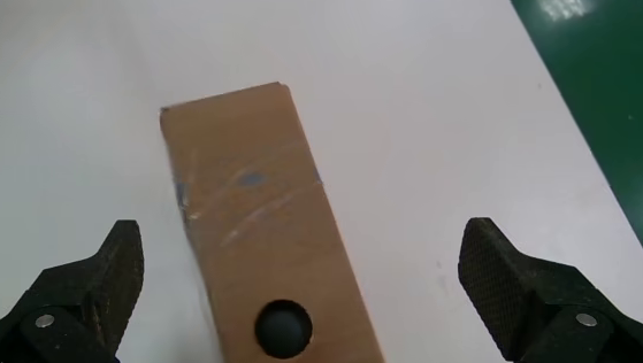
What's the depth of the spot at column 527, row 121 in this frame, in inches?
18.4 inches

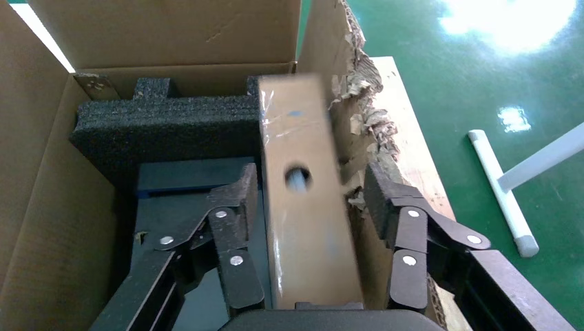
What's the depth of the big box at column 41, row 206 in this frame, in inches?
11.5 inches

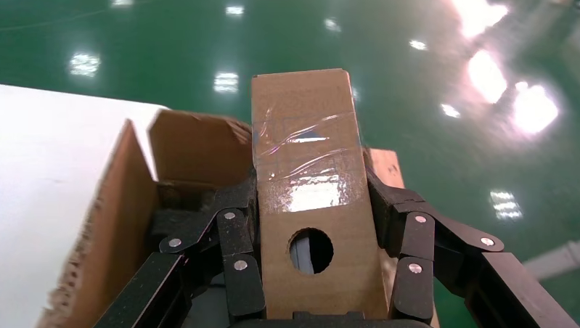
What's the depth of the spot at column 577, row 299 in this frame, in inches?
62.2 inches

